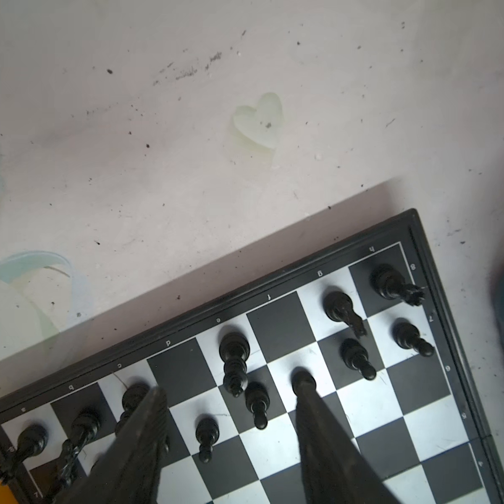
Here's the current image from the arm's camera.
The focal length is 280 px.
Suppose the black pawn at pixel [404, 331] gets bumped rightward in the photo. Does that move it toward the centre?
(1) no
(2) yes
1

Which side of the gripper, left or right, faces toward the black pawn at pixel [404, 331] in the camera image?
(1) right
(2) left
1

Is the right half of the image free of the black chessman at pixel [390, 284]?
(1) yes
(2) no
2

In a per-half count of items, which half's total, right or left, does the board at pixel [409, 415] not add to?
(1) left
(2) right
1

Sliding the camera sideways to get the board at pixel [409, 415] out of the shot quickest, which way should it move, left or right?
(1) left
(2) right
1

